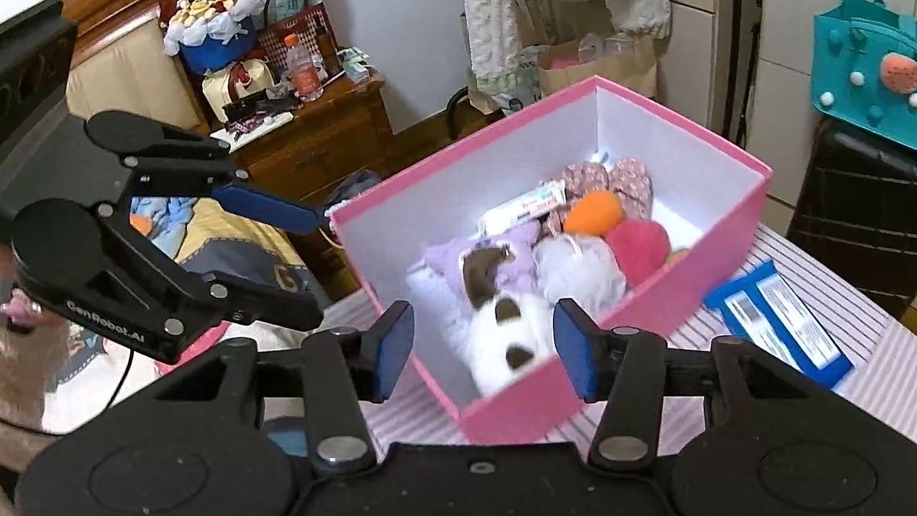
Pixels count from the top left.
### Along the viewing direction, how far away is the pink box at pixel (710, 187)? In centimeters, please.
36.7 centimeters

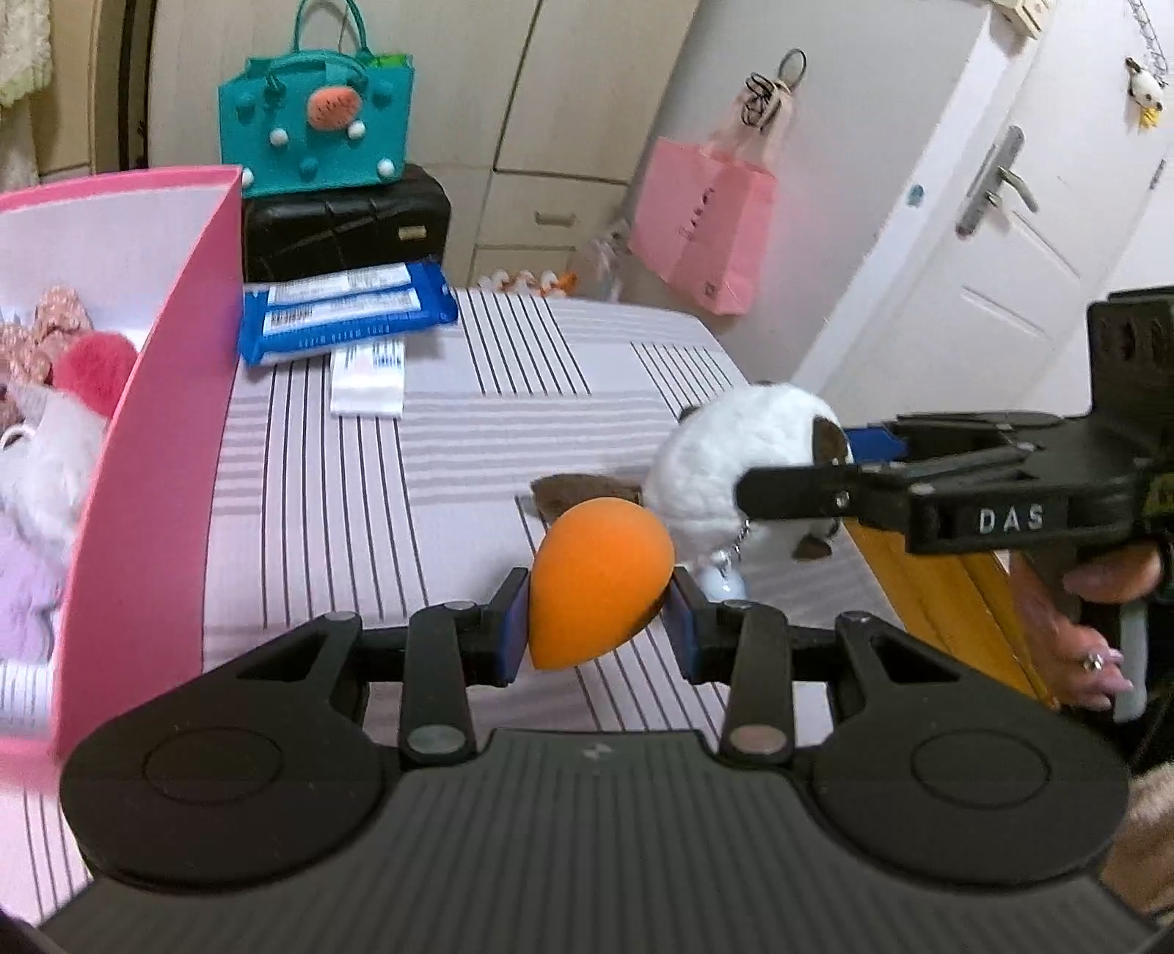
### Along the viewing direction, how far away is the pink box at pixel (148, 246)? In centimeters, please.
21.4 centimeters

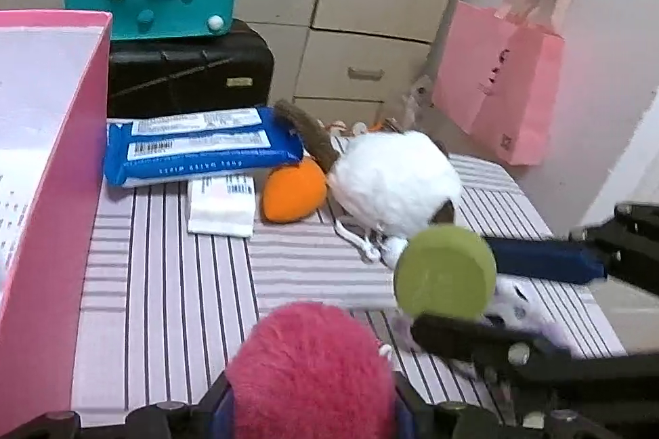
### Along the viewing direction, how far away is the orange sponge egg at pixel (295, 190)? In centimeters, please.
31.2 centimeters

